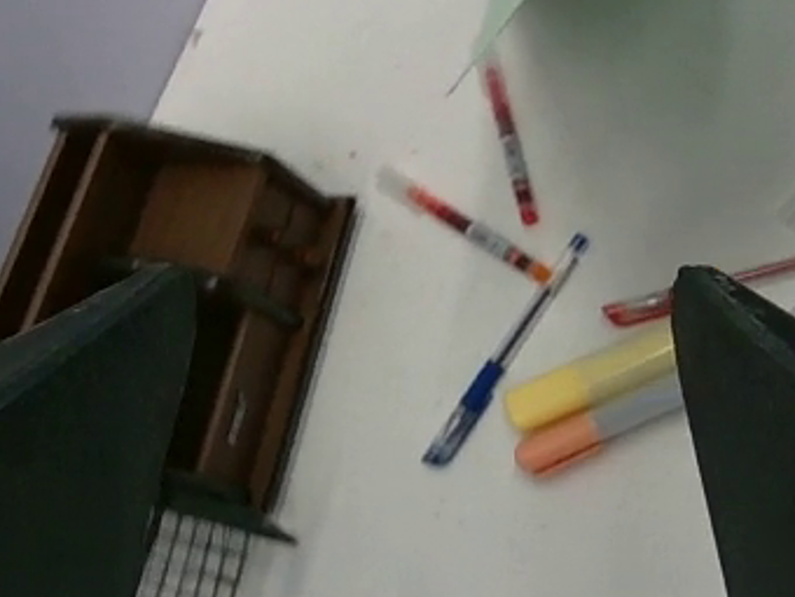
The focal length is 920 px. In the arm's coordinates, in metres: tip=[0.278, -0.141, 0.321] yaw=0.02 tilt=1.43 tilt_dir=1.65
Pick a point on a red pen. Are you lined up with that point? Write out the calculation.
Red pen: at (496, 90)
Spot straight below the gripper: (774, 562)
Error right in the image ~ -0.120 m
Error up in the image ~ 0.286 m
Image right, in the arm's axes = (cos(yaw), sin(yaw)) = (cos(0.02), sin(0.02)) = (1.000, 0.020)
Image up, in the arm's axes = (-sin(yaw), cos(yaw)) = (-0.020, 1.000)
Move = error right * image right + error up * image up = -0.120 * (1.000, 0.020) + 0.286 * (-0.020, 1.000) = (-0.126, 0.284) m
New position = tip + move = (0.278, -0.141) + (-0.126, 0.284) = (0.152, 0.143) m
Length of the move = sqrt((-0.126)**2 + 0.284**2) = 0.311 m
Lined up (within 0.02 m)? 0.311 >= 0.02, so no
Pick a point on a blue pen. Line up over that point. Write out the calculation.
Blue pen: at (475, 399)
Spot straight below the gripper: (774, 562)
Error right in the image ~ -0.140 m
Error up in the image ~ 0.091 m
Image right, in the arm's axes = (cos(yaw), sin(yaw)) = (cos(0.02), sin(0.02)) = (1.000, 0.020)
Image up, in the arm's axes = (-sin(yaw), cos(yaw)) = (-0.020, 1.000)
Move = error right * image right + error up * image up = -0.140 * (1.000, 0.020) + 0.091 * (-0.020, 1.000) = (-0.142, 0.088) m
New position = tip + move = (0.278, -0.141) + (-0.142, 0.088) = (0.136, -0.053) m
Length of the move = sqrt((-0.142)**2 + 0.088**2) = 0.167 m
Already lined up (within 0.02 m)? 0.167 >= 0.02, so no
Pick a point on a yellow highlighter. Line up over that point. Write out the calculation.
Yellow highlighter: at (595, 378)
Spot straight below the gripper: (774, 562)
Error right in the image ~ -0.070 m
Error up in the image ~ 0.089 m
Image right, in the arm's axes = (cos(yaw), sin(yaw)) = (cos(0.02), sin(0.02)) = (1.000, 0.020)
Image up, in the arm's axes = (-sin(yaw), cos(yaw)) = (-0.020, 1.000)
Move = error right * image right + error up * image up = -0.070 * (1.000, 0.020) + 0.089 * (-0.020, 1.000) = (-0.072, 0.088) m
New position = tip + move = (0.278, -0.141) + (-0.072, 0.088) = (0.206, -0.053) m
Length of the move = sqrt((-0.072)**2 + 0.088**2) = 0.114 m
Already lined up (within 0.02 m)? 0.114 >= 0.02, so no
